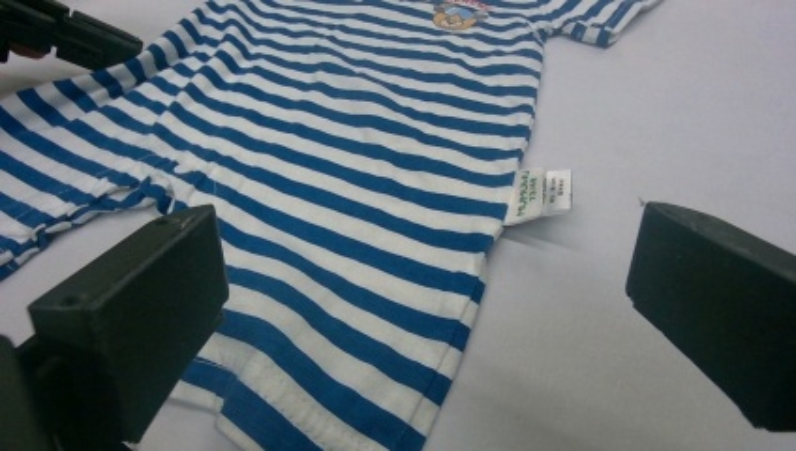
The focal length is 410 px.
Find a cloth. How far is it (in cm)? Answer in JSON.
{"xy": [327, 117], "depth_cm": 22.7}
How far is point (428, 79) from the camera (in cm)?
24.4
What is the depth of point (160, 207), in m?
0.188
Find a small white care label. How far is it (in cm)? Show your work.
Pixel: (543, 186)
Edge pixels: (513, 196), (571, 196)
Size in pixels = 571 − 513 = 58 px
True size ≈ 2.3 cm
Distance = focal length × true size / size in pixels = 410 × 2.3 / 58 = 16.3 cm
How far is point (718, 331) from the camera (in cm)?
7.0
